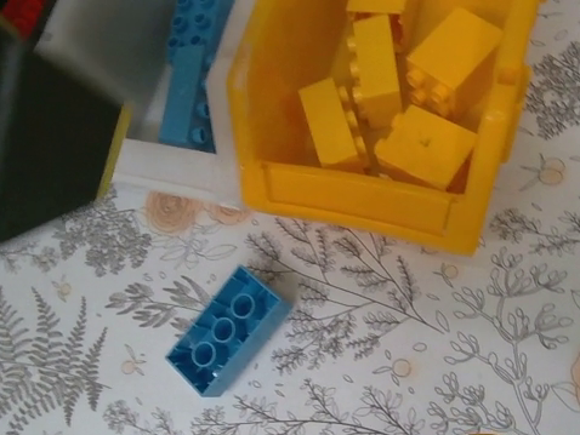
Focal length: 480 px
1. Which side of the photo, bottom or top, should a crop start from so that the yellow brick at 427,148 disappears before the orange lego at 373,57?
bottom
2. In standard image coordinates, where y grows downward, which of the yellow brick at 427,148 or the orange lego at 373,57 has the larger y value?
the yellow brick
